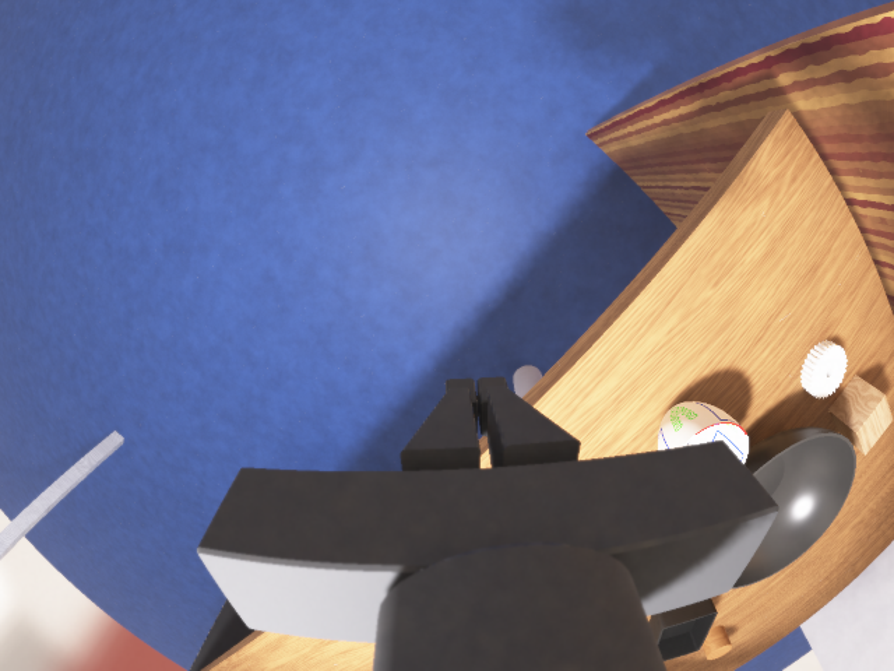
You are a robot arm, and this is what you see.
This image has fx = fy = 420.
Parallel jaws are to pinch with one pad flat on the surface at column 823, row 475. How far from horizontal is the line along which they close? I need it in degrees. 37
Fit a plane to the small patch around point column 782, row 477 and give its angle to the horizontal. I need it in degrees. 5
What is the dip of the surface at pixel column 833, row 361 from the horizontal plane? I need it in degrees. 1
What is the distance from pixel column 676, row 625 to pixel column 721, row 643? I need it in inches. 3.7
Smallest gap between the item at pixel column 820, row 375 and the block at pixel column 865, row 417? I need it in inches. 1.2
